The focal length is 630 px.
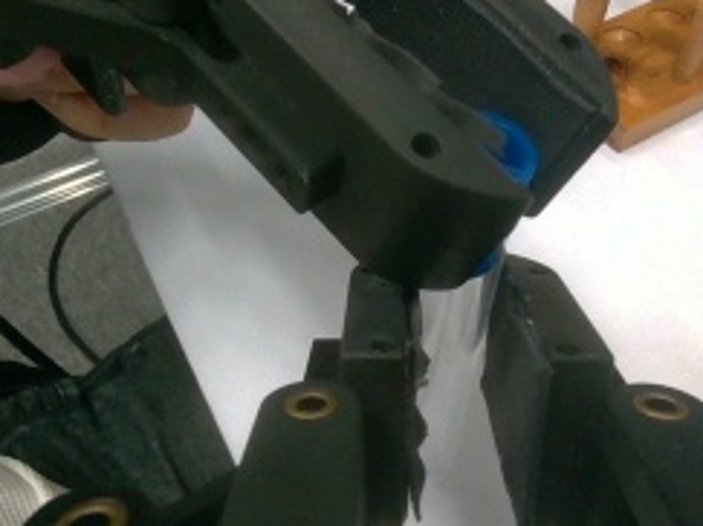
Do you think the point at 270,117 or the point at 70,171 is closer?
the point at 270,117

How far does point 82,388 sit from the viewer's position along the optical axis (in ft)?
1.02

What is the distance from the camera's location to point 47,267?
113.1cm

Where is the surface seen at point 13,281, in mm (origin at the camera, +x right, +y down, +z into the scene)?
(-584, 33, 1118)

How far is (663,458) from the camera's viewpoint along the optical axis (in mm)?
59

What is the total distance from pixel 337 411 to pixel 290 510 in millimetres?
15

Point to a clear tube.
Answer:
[455,322]

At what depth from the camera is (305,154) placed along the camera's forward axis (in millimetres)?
80

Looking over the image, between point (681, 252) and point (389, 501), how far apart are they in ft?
0.70

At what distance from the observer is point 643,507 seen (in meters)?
0.06

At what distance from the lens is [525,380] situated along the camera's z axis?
0.08m

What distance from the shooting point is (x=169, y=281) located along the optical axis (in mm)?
259

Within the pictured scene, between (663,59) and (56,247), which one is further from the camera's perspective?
(56,247)

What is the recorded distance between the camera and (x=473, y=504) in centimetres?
19.3

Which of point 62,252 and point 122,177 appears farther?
point 62,252

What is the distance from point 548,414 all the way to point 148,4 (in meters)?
0.07

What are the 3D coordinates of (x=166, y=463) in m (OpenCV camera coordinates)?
(-0.081, 0.088, 0.279)

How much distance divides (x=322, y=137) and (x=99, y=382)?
0.27 meters
